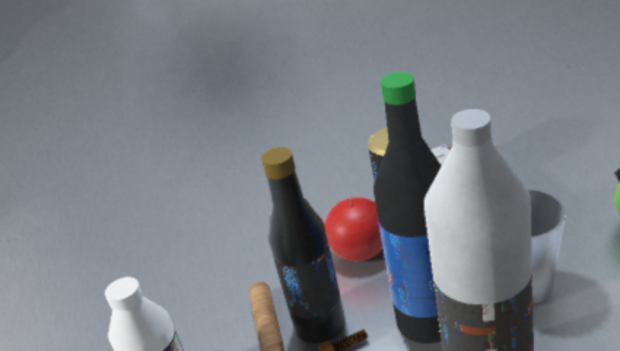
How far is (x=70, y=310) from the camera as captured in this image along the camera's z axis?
0.97m

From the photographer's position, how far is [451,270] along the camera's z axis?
612 mm

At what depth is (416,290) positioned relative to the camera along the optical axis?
29.81 inches

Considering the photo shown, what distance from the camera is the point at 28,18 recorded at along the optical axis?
1926 mm

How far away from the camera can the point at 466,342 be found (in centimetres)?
65.3

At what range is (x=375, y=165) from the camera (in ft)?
3.04
